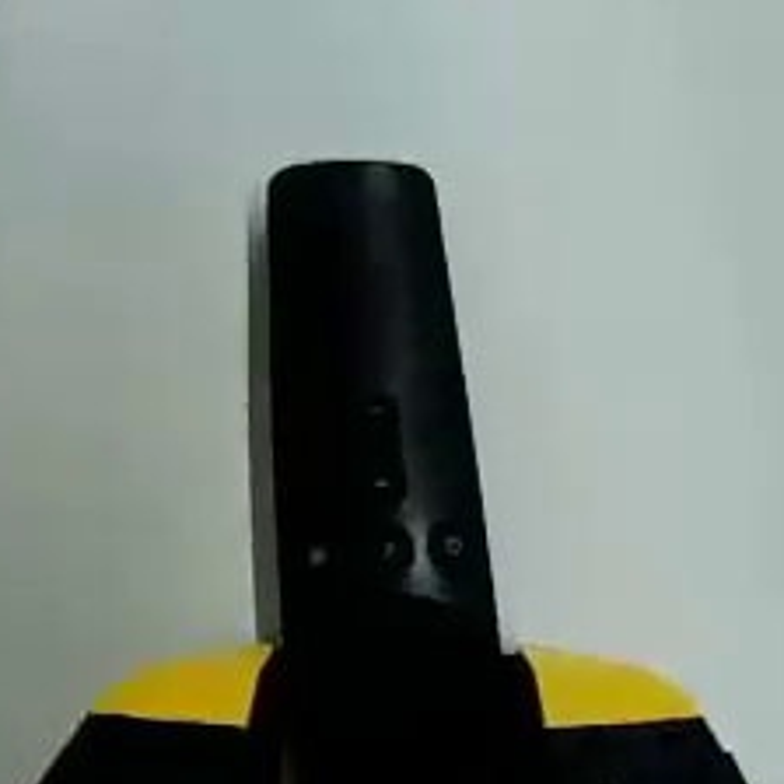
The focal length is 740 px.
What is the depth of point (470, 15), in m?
0.205
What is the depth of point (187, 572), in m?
0.132
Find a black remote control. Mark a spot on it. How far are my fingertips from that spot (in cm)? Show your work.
Where the fingertips would meet: at (458, 619), depth: about 12.8 cm
Black remote control: at (414, 719), depth: about 10.5 cm
Ahead = object depth - fingertip depth = 10.5 - 12.8 = -2.3 cm
Right of the fingertips: about -0.9 cm
Down from the fingertips: about 0.8 cm
Distance = sqrt(ahead^2 + right^2 + down^2) = sqrt((-2.3)^2 + (-0.9)^2 + 0.8^2) = 2.6 cm
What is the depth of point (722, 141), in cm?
18.5
